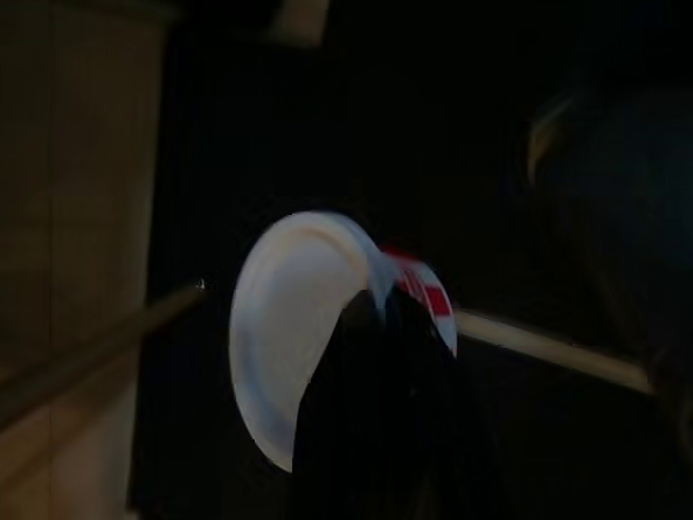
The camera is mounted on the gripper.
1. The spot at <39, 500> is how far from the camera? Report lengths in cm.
Approximately 85.8 centimeters.
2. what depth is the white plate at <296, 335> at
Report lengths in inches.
Somewhere near 5.4 inches.
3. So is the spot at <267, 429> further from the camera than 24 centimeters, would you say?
no
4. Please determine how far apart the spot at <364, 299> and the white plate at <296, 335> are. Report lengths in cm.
It comes to 4.9 centimeters.
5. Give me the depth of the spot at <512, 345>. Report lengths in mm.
The depth is 504 millimeters.
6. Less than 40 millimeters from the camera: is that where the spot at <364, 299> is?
no
